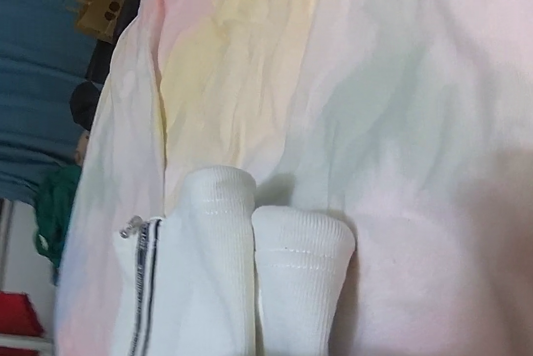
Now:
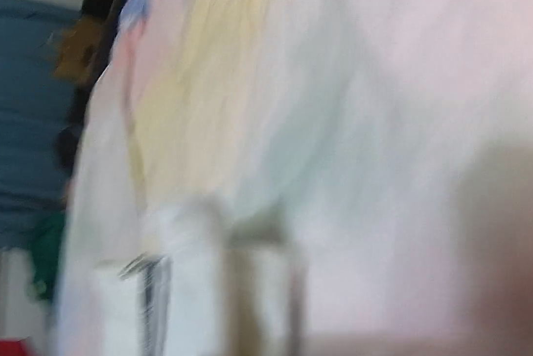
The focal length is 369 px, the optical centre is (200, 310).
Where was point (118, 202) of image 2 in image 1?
[137, 155]
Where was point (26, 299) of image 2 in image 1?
[30, 253]
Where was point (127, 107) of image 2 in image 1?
[156, 56]
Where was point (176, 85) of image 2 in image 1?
[214, 34]
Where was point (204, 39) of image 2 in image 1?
out of view
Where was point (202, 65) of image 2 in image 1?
[246, 15]
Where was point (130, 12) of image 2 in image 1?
out of view
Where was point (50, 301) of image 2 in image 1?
[54, 256]
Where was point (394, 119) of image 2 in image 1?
[482, 92]
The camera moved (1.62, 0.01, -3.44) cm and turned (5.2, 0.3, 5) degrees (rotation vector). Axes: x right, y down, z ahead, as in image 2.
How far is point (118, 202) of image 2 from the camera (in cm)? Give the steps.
Match in image 1: (137, 155)
Lens distortion: too large to triangulate
Depth by eye ≈ 45.3 cm
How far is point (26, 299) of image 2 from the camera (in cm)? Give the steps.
Match in image 1: (30, 253)
Lens distortion: too large to triangulate
Depth by eye ≈ 176.2 cm
